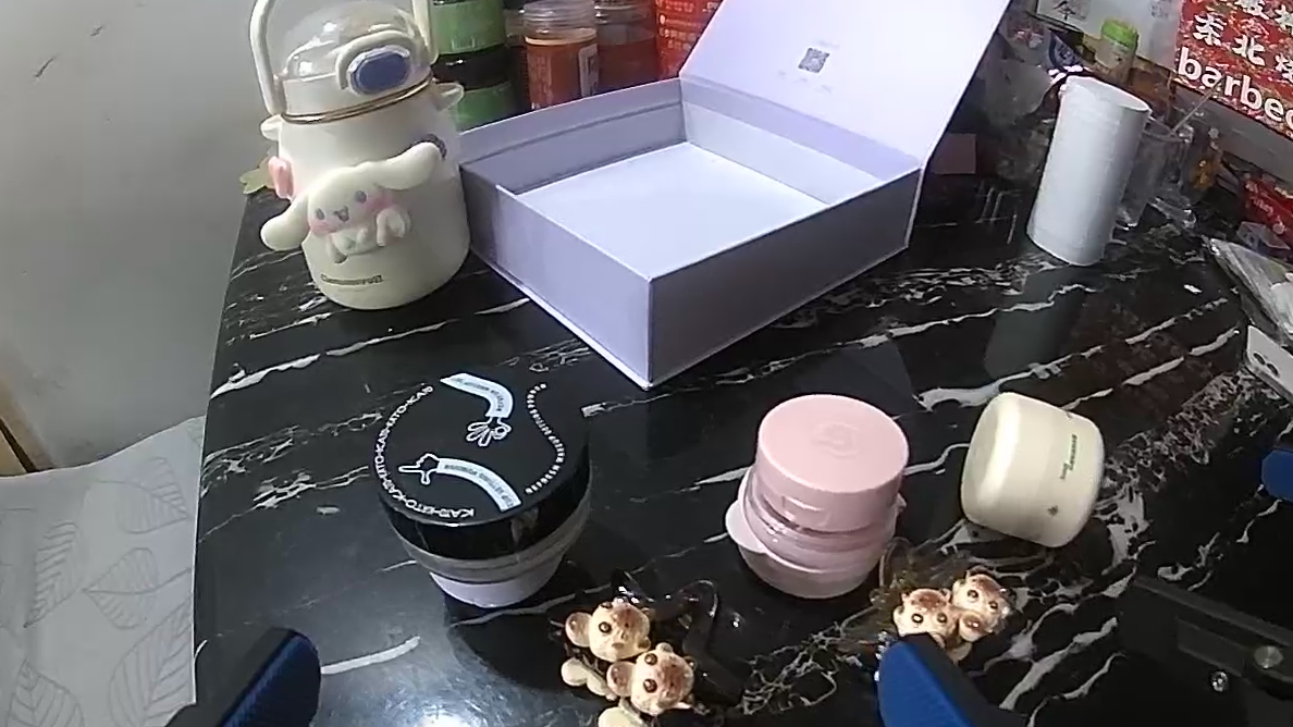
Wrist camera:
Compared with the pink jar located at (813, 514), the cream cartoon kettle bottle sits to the left in the photo.
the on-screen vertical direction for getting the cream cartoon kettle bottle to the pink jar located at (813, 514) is down
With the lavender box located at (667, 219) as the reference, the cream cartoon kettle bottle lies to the left in the picture.
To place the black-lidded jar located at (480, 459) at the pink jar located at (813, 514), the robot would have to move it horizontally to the right in the image.
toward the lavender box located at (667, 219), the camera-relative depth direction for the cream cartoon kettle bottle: farther
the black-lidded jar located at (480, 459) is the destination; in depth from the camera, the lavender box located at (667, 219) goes closer
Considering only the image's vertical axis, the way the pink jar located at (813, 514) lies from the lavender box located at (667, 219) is down.
